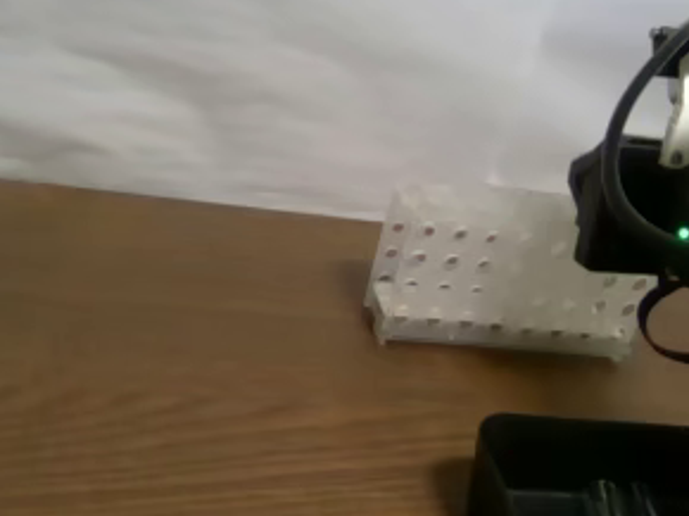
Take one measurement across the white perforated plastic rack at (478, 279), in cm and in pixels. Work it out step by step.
Physical span ≈ 10.3 cm
Edges: (506, 345), (517, 191)
Span in the image = √((517 - 506)² + (345 - 191)²) = 154 px
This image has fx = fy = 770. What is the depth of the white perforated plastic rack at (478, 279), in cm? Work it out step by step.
Depth = focal length · physical span / span in the image = 770 · 10.3 / 154 = 51.5 cm
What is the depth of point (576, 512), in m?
0.387
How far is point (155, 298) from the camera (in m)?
0.496
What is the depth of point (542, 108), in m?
0.630
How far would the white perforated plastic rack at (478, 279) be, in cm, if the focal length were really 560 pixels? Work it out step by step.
Depth = focal length · physical span / span in the image = 560 · 10.3 / 154 = 37.5 cm
